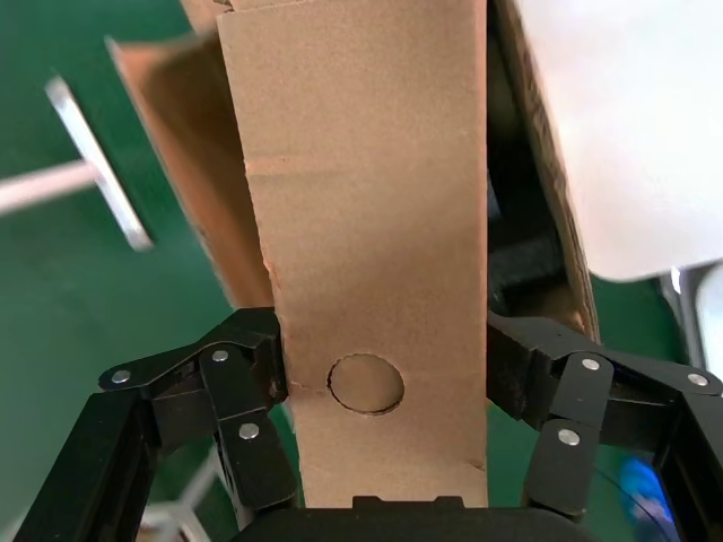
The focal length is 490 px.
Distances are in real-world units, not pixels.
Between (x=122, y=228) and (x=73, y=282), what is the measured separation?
1.102ft

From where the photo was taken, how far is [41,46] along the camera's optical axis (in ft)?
3.95

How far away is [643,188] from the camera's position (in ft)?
1.74

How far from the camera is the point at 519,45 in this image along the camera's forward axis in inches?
18.33

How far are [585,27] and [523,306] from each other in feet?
0.94

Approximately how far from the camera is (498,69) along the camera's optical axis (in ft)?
1.77

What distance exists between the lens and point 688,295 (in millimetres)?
826

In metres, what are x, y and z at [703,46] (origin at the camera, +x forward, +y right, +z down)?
(0.461, 0.311, -0.205)

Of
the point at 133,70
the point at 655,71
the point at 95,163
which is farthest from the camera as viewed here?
the point at 95,163

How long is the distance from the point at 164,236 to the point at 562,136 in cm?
118.3

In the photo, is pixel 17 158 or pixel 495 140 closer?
pixel 495 140

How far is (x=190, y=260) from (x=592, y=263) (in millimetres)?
1149

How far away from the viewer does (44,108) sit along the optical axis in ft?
4.20

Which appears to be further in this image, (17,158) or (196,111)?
(17,158)

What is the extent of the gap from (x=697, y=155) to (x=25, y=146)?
1551mm

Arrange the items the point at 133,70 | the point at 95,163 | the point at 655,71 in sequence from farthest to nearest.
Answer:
the point at 95,163 > the point at 655,71 > the point at 133,70

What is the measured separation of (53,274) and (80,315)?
161 millimetres

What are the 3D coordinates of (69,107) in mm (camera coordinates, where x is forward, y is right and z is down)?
(1263, -772, -432)

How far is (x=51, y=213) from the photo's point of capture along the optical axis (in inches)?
56.89

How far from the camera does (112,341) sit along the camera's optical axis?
1.65 m

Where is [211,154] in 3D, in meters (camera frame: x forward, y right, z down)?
(0.471, -0.145, -0.113)

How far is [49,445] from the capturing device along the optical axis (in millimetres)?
2013
